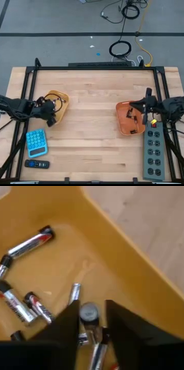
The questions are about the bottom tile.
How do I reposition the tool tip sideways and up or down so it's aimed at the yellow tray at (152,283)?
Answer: Right by 5.2 centimetres, up by 0.6 centimetres
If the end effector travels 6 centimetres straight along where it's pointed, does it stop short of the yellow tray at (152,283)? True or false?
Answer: False
